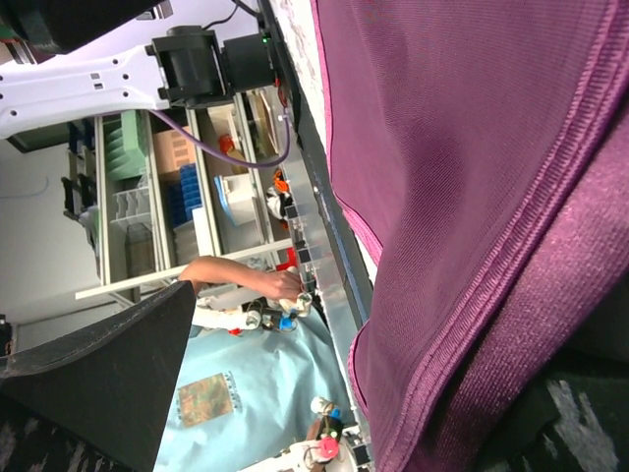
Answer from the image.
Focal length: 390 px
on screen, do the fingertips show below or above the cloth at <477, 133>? below
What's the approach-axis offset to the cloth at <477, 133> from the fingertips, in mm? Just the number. 5
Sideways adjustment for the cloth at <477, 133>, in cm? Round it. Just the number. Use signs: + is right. 5
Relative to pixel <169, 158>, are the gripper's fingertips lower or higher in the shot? lower
